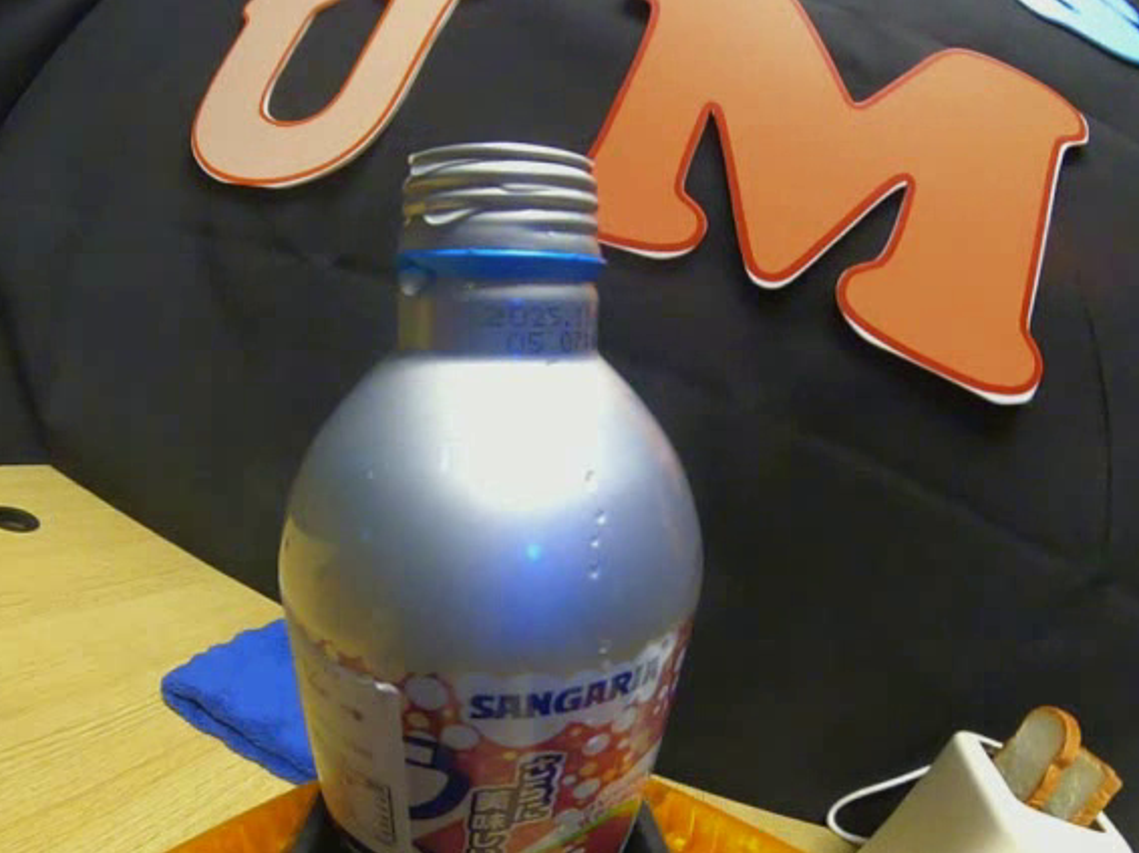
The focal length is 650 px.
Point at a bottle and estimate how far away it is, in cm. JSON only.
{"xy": [492, 532], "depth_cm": 7.4}
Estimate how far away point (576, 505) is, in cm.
7.6
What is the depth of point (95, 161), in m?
0.510
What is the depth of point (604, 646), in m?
0.077
